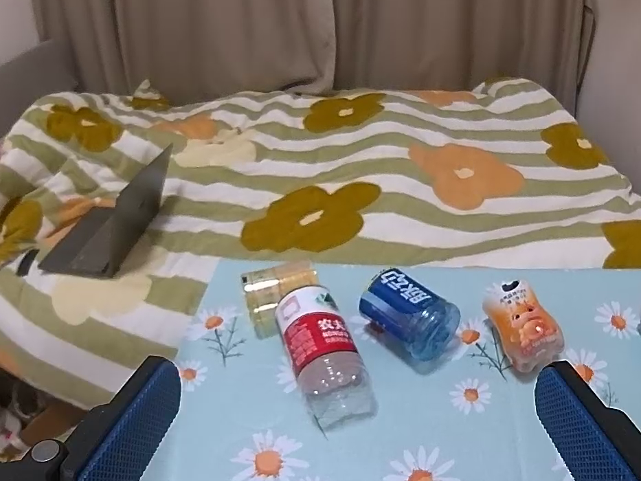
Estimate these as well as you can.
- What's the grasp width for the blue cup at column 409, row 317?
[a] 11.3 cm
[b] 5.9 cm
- b
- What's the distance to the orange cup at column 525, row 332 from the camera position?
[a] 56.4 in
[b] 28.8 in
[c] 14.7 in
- c
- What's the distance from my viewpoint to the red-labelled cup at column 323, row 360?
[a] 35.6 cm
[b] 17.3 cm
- a
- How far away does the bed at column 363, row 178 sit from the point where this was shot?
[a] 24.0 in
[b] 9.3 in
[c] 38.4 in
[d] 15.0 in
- c
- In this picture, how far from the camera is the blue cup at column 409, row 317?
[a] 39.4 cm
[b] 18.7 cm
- a
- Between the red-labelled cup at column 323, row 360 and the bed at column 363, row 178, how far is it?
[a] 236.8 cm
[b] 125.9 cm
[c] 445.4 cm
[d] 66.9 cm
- d
